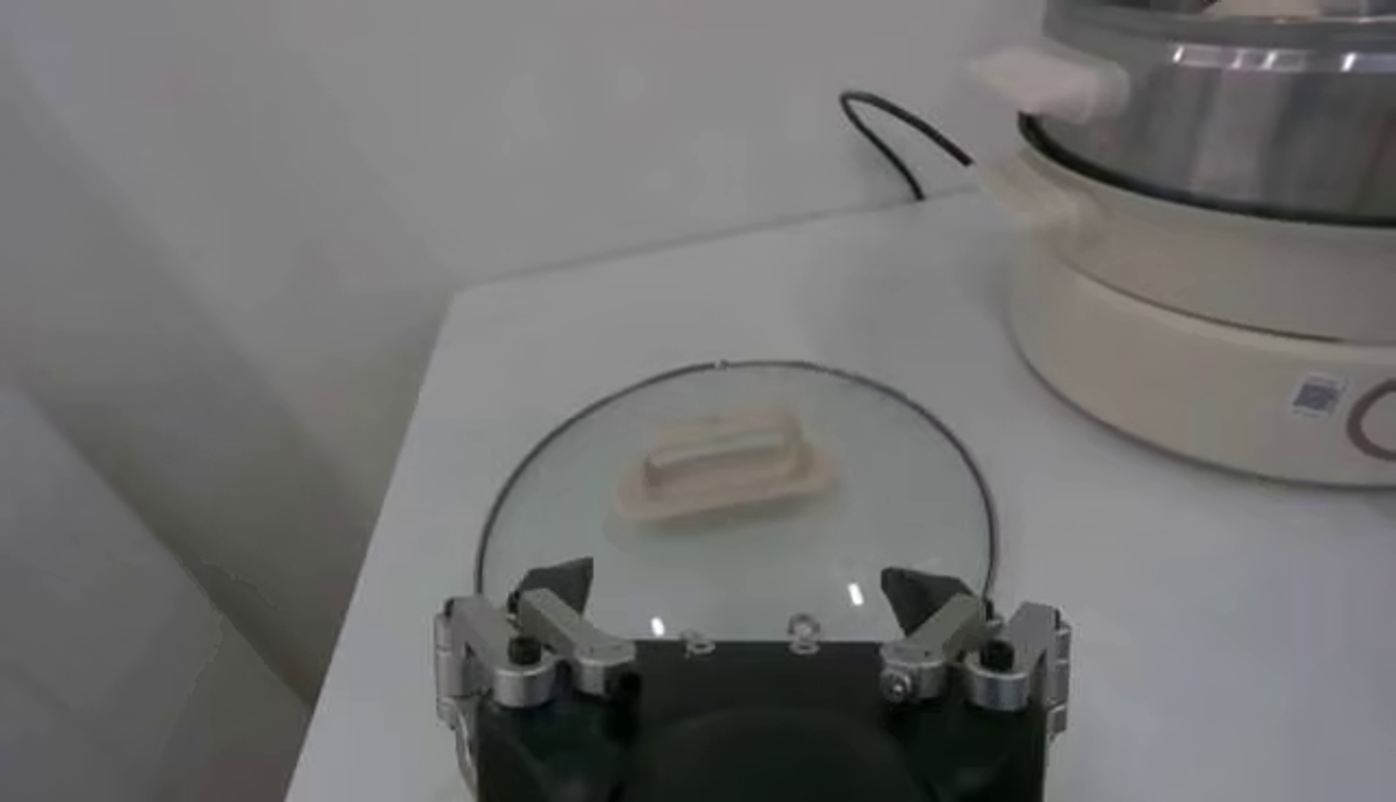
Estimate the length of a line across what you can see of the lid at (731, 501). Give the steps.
Physical size ≈ 28.5 cm
Edges: (496, 501), (989, 501)
Size in the image = 989 − 496 = 493 px
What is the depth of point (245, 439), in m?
0.73
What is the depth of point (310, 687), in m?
0.96
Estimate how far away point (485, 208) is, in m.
0.64
